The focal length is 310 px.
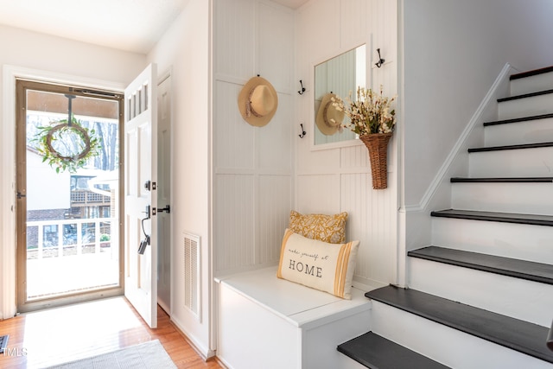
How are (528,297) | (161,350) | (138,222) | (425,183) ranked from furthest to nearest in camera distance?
1. (138,222)
2. (161,350)
3. (425,183)
4. (528,297)

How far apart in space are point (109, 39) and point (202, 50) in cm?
142

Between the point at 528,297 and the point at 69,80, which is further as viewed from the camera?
the point at 69,80

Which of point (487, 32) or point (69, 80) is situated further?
point (69, 80)

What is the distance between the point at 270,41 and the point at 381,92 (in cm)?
106

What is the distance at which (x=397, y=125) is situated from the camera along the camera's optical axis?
1754 millimetres

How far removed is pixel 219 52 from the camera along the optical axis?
2.14 m

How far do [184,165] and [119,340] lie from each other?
142cm

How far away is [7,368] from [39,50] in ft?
8.57

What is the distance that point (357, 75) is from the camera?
6.58ft

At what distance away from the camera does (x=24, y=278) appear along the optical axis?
115 inches

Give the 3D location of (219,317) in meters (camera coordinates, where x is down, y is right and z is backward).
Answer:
(0.89, -0.38, -2.08)

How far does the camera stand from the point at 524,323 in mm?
1329

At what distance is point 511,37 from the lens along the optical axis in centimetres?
251

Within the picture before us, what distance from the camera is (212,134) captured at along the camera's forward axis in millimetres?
2094

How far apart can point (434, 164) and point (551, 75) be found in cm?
139

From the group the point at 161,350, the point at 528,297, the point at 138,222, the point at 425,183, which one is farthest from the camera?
the point at 138,222

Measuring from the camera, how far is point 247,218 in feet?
7.38

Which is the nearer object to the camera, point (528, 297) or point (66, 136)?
point (528, 297)

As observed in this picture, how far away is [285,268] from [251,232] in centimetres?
41

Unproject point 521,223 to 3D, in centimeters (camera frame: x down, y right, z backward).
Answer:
(19, 121, -155)

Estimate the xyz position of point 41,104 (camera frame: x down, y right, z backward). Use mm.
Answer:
(-774, -2283, -3045)

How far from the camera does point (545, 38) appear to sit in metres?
2.87
